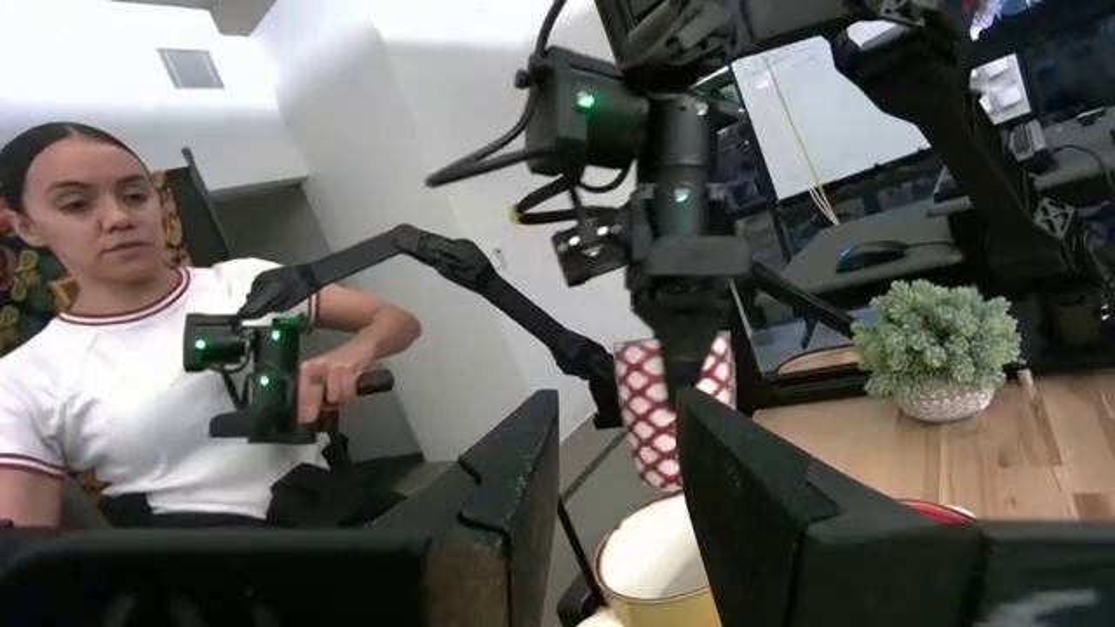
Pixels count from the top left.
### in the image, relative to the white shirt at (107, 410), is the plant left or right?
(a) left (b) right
b

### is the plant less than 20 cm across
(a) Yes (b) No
a

